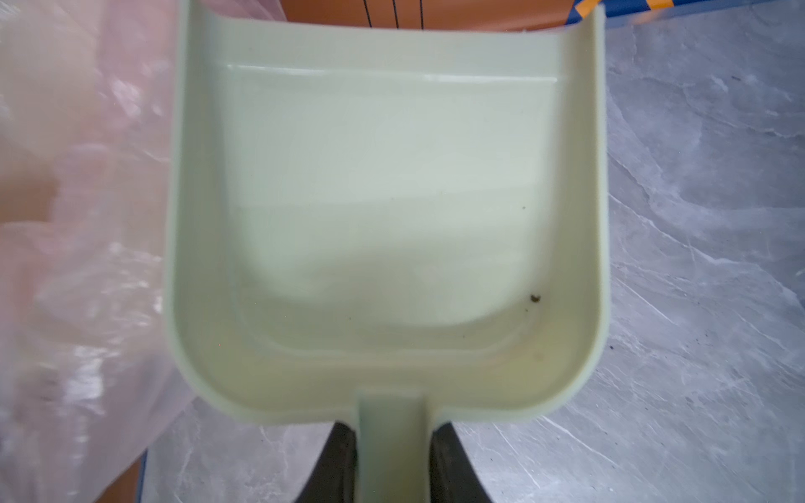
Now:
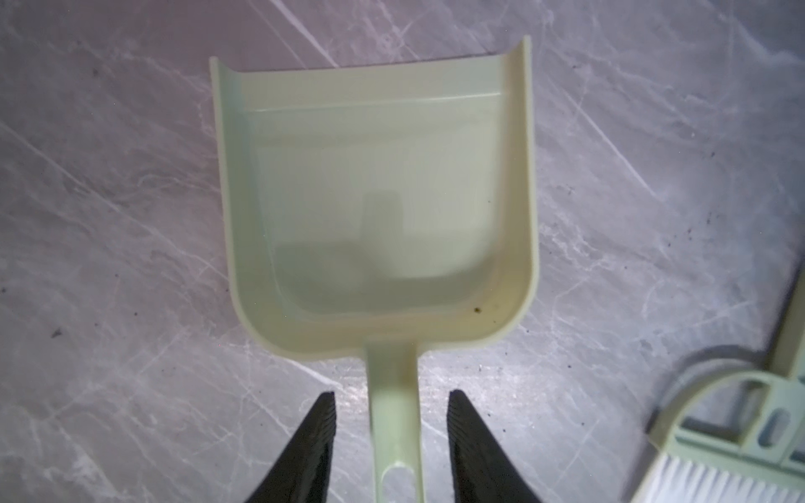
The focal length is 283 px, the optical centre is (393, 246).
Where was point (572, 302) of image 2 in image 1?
[641, 374]
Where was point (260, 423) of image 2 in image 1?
[488, 428]
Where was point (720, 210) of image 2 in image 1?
[712, 330]
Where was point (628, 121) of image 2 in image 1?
[650, 290]
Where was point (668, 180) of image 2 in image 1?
[678, 316]
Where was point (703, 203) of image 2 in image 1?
[701, 327]
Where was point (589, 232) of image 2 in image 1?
[642, 340]
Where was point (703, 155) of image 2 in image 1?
[694, 304]
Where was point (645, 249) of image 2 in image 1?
[675, 348]
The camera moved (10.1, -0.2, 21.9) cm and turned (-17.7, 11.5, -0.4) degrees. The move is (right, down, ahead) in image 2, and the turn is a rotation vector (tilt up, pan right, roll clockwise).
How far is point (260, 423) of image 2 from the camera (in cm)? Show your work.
Match in image 1: (488, 428)
Lens distortion: small, but non-square pixels can throw off triangulation
Estimated depth ≈ 13.9 cm
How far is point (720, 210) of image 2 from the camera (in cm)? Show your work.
Match in image 1: (712, 330)
Lens distortion: small
Corrected for the turn = (712, 330) rotated by (17.7, -11.5, 0.4) degrees = (597, 235)
Disparity in x = 597 - 720 = -123 px
Pixels from centre = 597 - 393 = 204 px
Depth = (focal length * move right - pixels from centre * move ahead) / disparity = (283 * 10.1 - 204 * 21.9) / (-123) = (2858.3 - 4467.6) / (-123) = -1609.3 / (-123) = 13.1 cm
